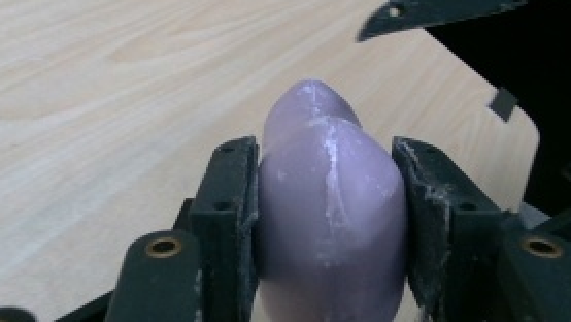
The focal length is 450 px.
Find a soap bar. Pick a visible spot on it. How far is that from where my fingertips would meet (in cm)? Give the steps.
Where the fingertips would meet: at (326, 172), depth ≈ 11.4 cm
Soap bar: at (332, 207), depth ≈ 7.7 cm
Ahead = object depth - fingertip depth = 7.7 - 11.4 = -3.7 cm
Right of the fingertips ≈ -0.2 cm
Down from the fingertips ≈ 0.4 cm
Total distance = √(ahead² + right² + down²) = √((-3.7)² + (-0.2)² + 0.4²) = 3.7 cm
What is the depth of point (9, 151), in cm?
19.7
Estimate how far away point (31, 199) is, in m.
0.19
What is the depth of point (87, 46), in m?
0.25
